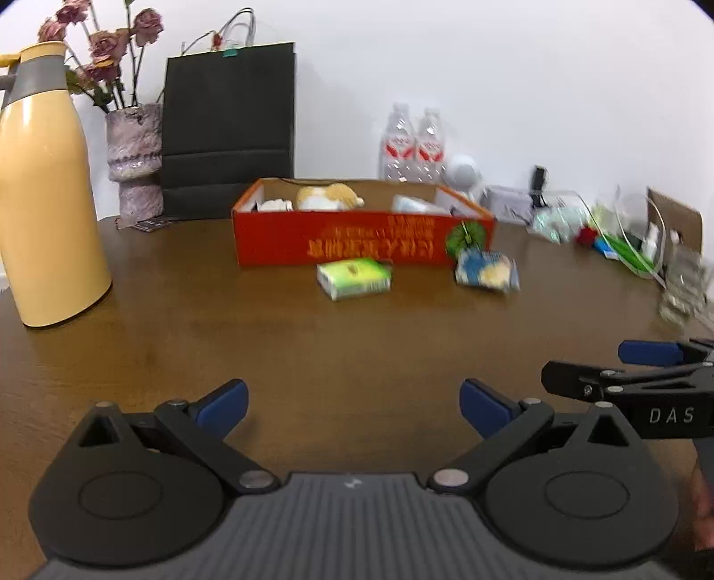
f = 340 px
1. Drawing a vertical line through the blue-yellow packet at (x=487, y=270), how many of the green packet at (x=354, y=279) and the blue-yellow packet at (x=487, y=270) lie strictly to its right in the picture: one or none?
None
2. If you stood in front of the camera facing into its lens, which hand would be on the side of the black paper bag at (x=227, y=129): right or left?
Right
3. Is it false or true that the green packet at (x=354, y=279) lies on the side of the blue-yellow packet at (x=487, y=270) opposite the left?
False
